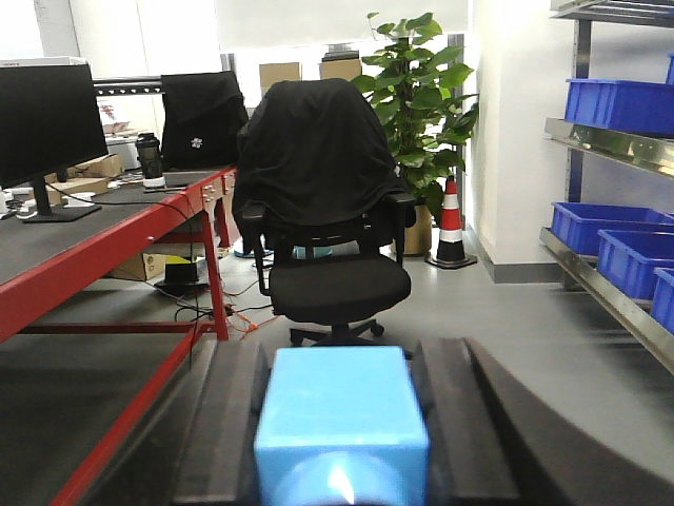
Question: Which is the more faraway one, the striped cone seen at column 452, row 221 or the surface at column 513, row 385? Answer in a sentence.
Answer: Given the striped cone seen at column 452, row 221 and the surface at column 513, row 385, the farther one from the lens is the striped cone seen at column 452, row 221.

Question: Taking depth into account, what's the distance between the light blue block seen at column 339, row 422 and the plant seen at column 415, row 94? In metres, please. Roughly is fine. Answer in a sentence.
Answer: The straight-line distance between the light blue block seen at column 339, row 422 and the plant seen at column 415, row 94 is 2.9 m.

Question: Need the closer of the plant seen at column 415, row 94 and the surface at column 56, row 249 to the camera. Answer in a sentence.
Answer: Of the plant seen at column 415, row 94 and the surface at column 56, row 249, the one in front from the camera's view is the surface at column 56, row 249.

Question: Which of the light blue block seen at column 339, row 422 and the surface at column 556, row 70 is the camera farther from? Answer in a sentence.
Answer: Measured from the camera, the farther of the light blue block seen at column 339, row 422 and the surface at column 556, row 70 is the surface at column 556, row 70.

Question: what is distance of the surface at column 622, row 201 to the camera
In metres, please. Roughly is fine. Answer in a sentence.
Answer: Seen from the camera, the surface at column 622, row 201 lies at a depth of 2.5 m.

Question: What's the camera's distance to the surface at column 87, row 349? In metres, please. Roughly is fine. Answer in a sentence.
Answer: In this image, the depth of the surface at column 87, row 349 is roughly 2.4 m.

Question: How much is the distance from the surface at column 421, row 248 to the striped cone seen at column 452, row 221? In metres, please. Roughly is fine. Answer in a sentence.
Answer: Measured point to point, the surface at column 421, row 248 and the striped cone seen at column 452, row 221 are 0.3 m apart.

